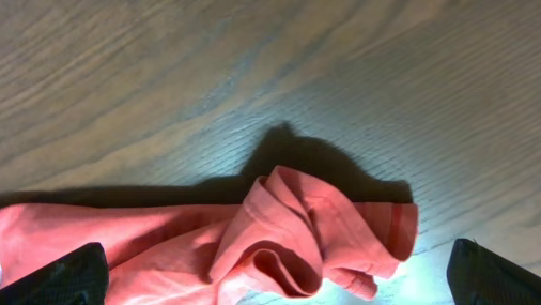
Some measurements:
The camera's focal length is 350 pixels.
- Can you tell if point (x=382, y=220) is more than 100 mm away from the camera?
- Yes
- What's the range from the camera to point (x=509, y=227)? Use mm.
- It's 263 mm away.
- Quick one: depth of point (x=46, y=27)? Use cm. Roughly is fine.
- Its depth is about 23 cm.
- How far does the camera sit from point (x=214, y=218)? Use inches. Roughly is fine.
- Looks like 10 in.
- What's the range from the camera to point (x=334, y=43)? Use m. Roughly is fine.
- Maybe 0.22 m.
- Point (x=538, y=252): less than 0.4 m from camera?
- Yes
